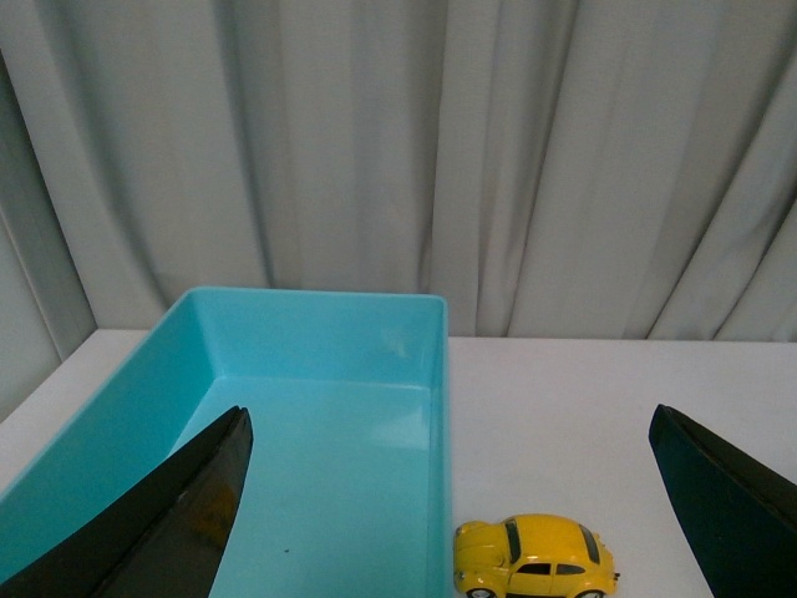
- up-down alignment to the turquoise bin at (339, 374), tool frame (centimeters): down by 23.3
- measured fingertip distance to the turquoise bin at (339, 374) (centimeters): 39.5
